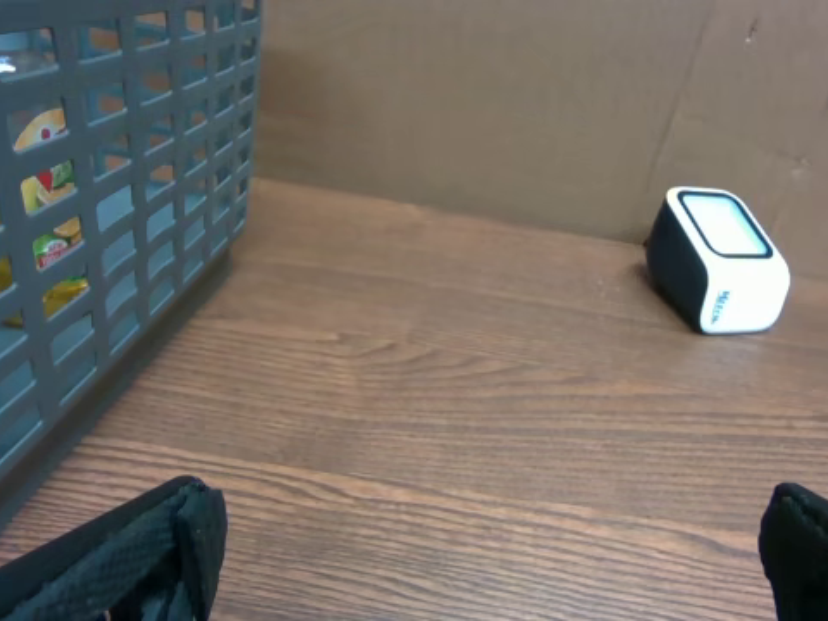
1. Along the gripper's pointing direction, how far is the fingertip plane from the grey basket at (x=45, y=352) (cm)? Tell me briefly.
12.0 centimetres more.
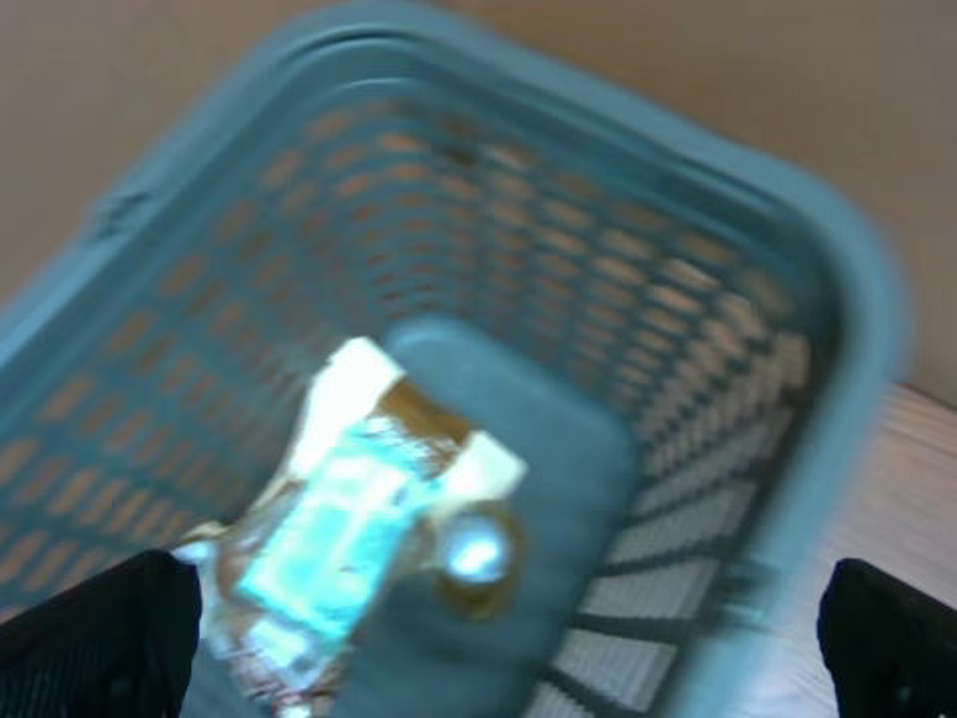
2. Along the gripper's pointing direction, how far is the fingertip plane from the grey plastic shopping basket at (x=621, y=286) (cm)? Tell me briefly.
27.2 centimetres more.
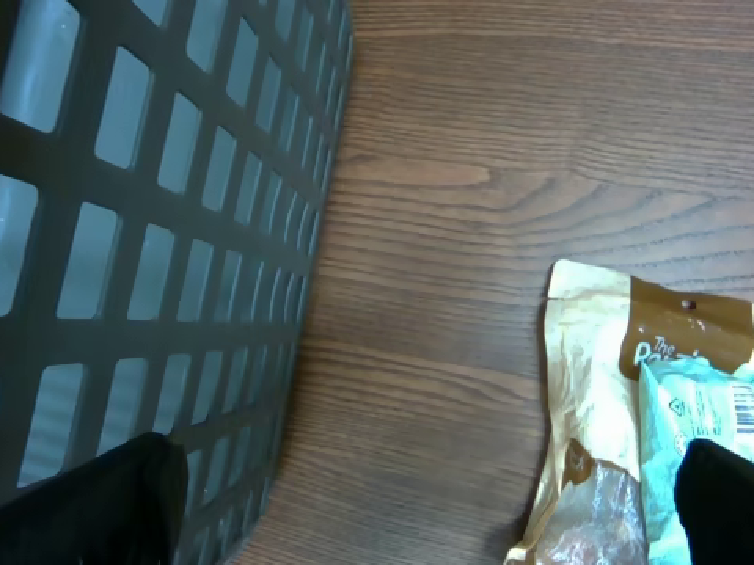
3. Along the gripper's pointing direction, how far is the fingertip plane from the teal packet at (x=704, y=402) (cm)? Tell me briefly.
12.5 centimetres more.
